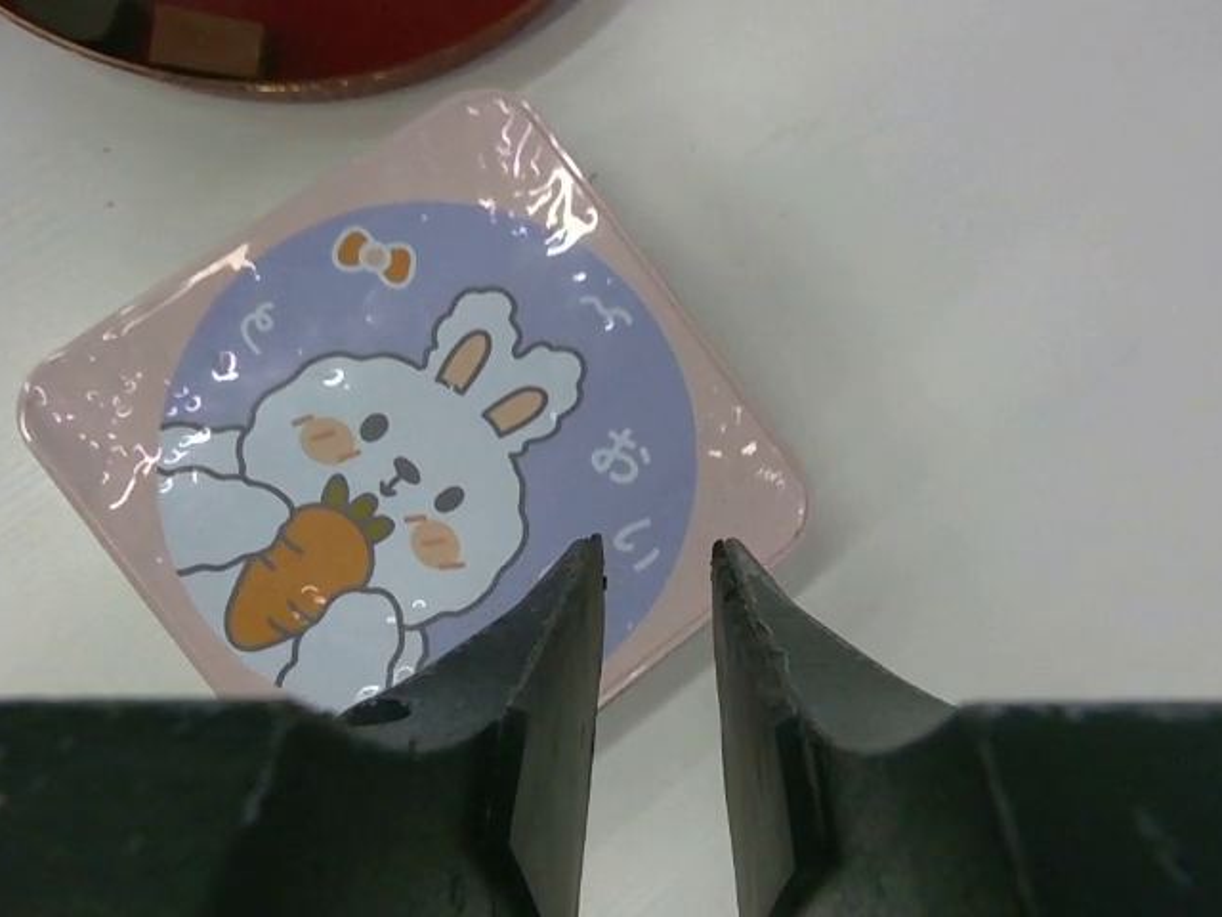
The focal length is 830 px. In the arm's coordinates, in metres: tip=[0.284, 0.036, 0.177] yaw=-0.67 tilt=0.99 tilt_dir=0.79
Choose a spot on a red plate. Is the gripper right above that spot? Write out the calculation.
Red plate: at (344, 46)
Spot straight below the gripper: (592, 549)
Gap right in the image: about -0.094 m
Gap up in the image: about 0.188 m
Image right, in the arm's axes = (cos(yaw), sin(yaw)) = (cos(-0.67), sin(-0.67)) = (0.784, -0.621)
Image up, in the arm's axes = (-sin(yaw), cos(yaw)) = (0.621, 0.784)
Move = gap right * image right + gap up * image up = -0.094 * (0.784, -0.621) + 0.188 * (0.621, 0.784) = (0.043, 0.206) m
Target = tip + move = (0.284, 0.036) + (0.043, 0.206) = (0.327, 0.242) m
Distance to move = sqrt(0.043^2 + 0.206^2) = 0.210 m
Lined up (within 0.02 m)? 0.210 >= 0.02, so no
